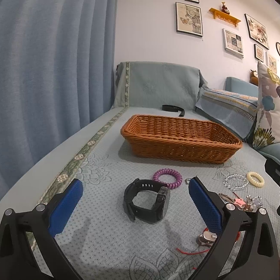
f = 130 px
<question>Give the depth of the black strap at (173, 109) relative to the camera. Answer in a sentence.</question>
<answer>The z-distance from the camera to the black strap at (173, 109) is 1023 mm.</answer>
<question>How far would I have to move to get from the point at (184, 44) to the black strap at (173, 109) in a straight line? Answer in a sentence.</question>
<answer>Measured in 3D, the distance from the point at (184, 44) to the black strap at (173, 109) is 796 mm.</answer>
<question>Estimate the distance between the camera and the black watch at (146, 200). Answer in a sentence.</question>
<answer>The depth of the black watch at (146, 200) is 189 mm.</answer>
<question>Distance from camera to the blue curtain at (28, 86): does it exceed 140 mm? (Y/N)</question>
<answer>Y</answer>
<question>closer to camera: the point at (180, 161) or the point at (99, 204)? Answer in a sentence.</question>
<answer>For the point at (180, 161) versus the point at (99, 204), closer to the camera is the point at (99, 204).</answer>
